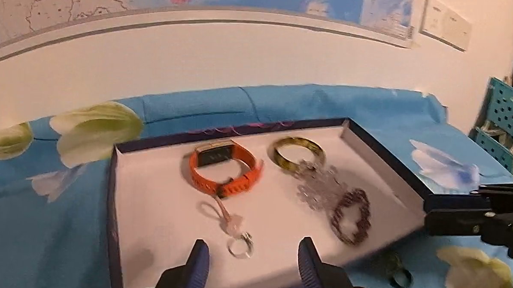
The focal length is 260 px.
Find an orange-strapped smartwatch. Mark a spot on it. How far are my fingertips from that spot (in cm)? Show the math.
Where the fingertips would meet: pixel (251, 247), depth ≈ 13.1 cm
Orange-strapped smartwatch: pixel (223, 151), depth ≈ 27.0 cm
Ahead = object depth − fingertip depth = 27.0 − 13.1 = 13.9 cm
Right of the fingertips ≈ -3.0 cm
Down from the fingertips ≈ -6.3 cm
Straight-line distance = √(ahead² + right² + down²) = √(13.9² + (-3.0)² + (-6.3)²) = 15.6 cm
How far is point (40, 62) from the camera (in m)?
0.219
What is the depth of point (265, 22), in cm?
30.5
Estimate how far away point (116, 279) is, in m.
0.142
